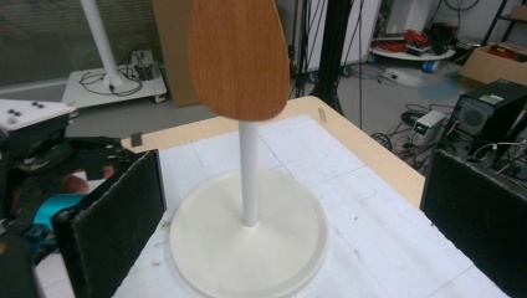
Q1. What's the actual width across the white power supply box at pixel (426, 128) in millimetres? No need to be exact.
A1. Roughly 129 millimeters

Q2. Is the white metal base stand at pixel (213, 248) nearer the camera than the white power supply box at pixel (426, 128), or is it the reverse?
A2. The white metal base stand

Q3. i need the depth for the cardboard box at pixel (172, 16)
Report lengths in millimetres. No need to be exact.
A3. Roughly 1512 millimeters

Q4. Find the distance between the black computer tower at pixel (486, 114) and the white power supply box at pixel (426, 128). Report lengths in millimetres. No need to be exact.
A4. Roughly 260 millimeters

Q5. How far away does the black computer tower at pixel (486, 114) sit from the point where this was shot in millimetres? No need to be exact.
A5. Roughly 1263 millimeters

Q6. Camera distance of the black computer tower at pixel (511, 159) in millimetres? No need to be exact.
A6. Roughly 1316 millimeters

